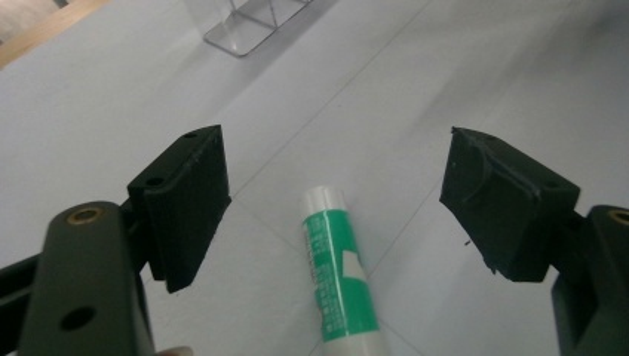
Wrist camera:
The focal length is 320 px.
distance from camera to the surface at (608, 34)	0.22 m
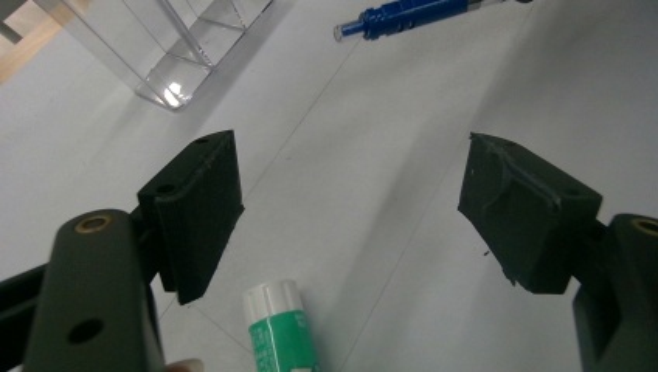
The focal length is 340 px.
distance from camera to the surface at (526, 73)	0.19 m
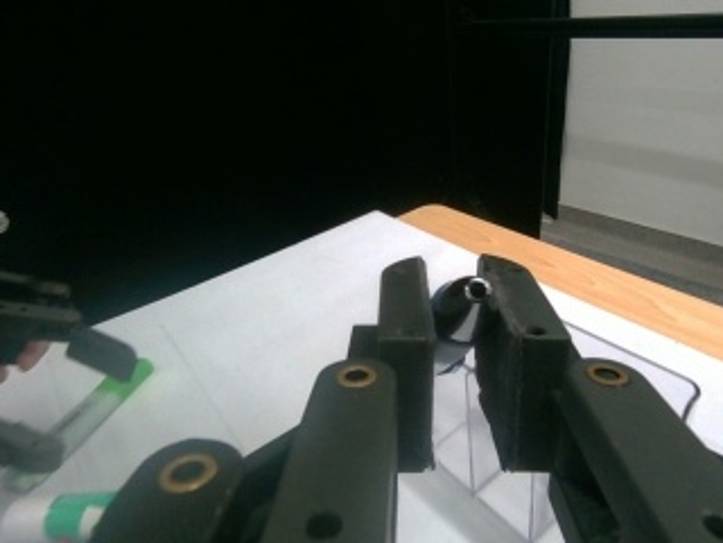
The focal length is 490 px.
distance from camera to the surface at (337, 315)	0.46 m
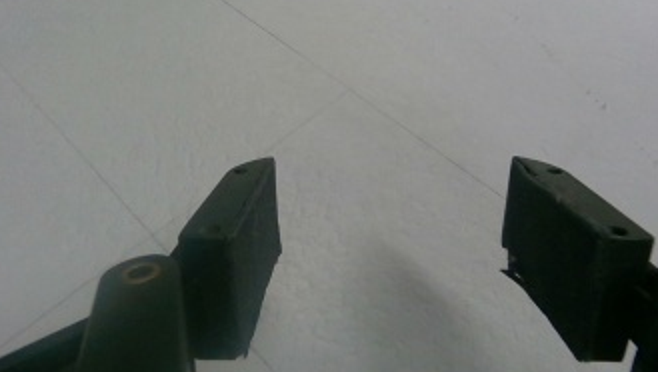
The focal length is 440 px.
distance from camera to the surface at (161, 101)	0.17 m
